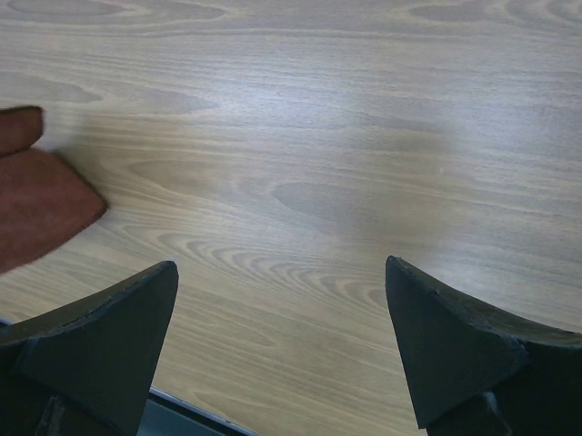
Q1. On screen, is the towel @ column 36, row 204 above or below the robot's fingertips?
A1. In the shot, the towel @ column 36, row 204 is above the robot's fingertips.

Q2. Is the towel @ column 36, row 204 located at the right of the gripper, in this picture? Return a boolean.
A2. False

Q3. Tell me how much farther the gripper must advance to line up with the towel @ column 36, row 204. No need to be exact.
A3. Around 14 centimeters to go.

